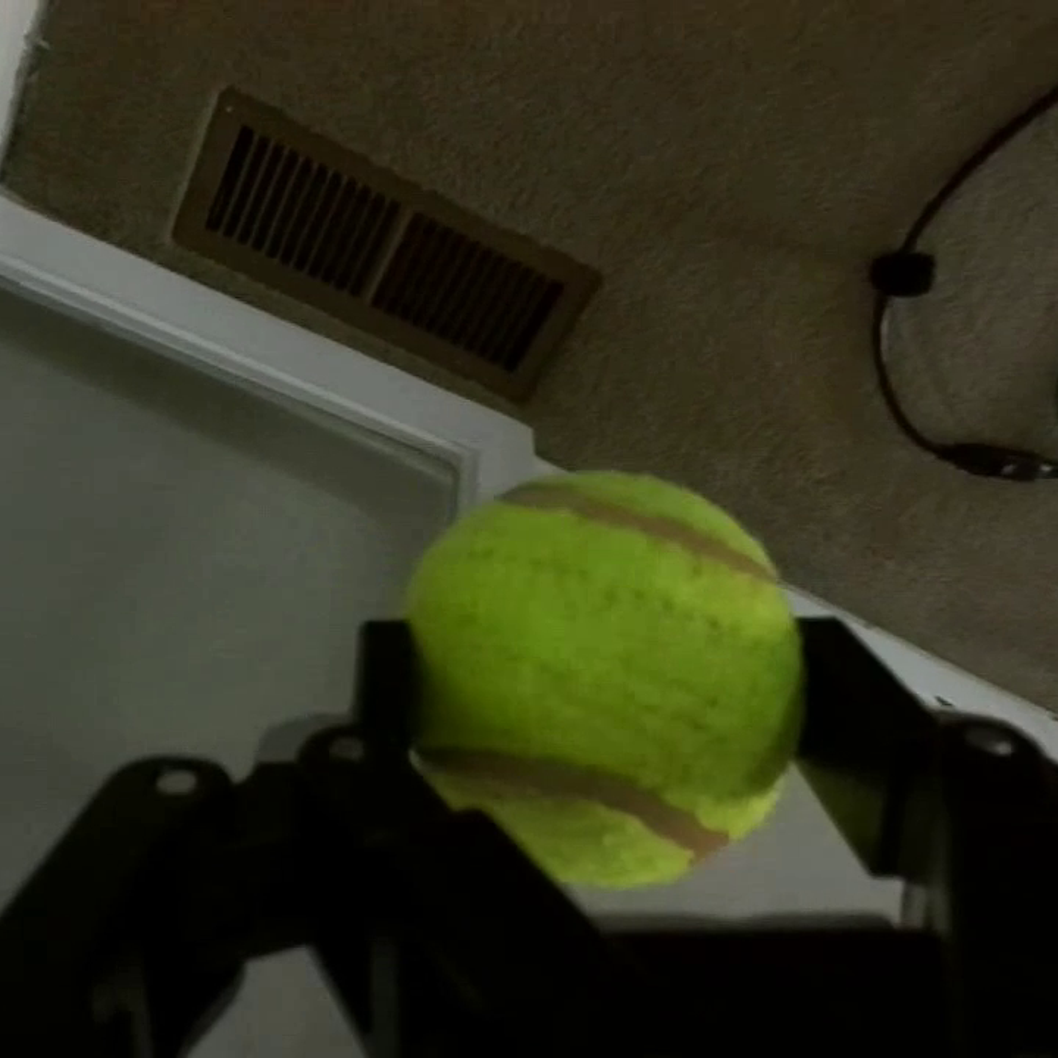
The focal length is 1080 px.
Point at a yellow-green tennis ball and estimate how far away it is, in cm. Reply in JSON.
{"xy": [598, 612], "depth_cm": 14.5}
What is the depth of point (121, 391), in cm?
73.6
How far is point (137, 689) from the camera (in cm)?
54.1
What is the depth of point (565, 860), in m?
0.151
